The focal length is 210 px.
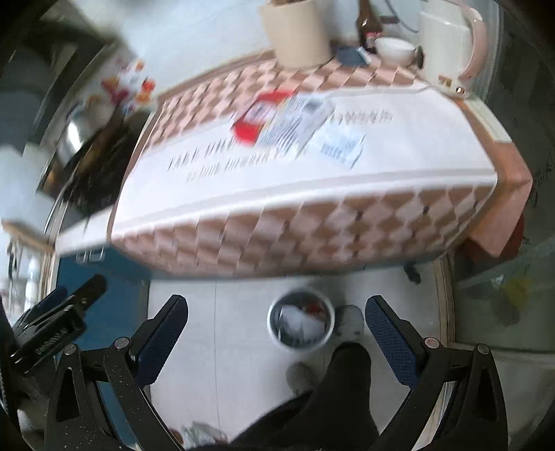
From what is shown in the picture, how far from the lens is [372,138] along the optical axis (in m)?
0.292

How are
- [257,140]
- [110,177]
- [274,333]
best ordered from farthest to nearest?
1. [274,333]
2. [110,177]
3. [257,140]

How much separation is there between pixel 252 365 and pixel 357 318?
0.572 meters

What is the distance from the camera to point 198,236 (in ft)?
1.276

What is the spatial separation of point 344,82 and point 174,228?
468mm

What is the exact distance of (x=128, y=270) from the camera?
932mm

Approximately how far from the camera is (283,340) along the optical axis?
29.15 inches

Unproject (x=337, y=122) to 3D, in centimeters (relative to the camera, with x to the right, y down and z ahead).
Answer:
(10.5, -19.6, 32.4)

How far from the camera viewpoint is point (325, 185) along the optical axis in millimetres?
289

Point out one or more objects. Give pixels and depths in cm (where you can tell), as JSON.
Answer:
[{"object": "bin", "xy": [301, 324], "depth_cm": 80.9}, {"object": "red wrapper", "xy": [255, 121], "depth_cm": 37.4}, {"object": "kettle", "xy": [447, 45]}, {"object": "paper wrappers", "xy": [305, 121], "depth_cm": 32.2}]

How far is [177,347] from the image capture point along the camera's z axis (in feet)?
3.567

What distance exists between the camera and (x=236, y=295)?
110.2cm

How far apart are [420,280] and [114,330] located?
1696 millimetres

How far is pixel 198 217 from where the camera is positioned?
34.5 cm

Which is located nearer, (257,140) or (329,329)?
(257,140)

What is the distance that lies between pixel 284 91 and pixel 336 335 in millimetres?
964

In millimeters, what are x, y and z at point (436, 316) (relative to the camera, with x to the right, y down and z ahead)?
(769, 392, 762)

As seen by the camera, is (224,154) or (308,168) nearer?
(308,168)
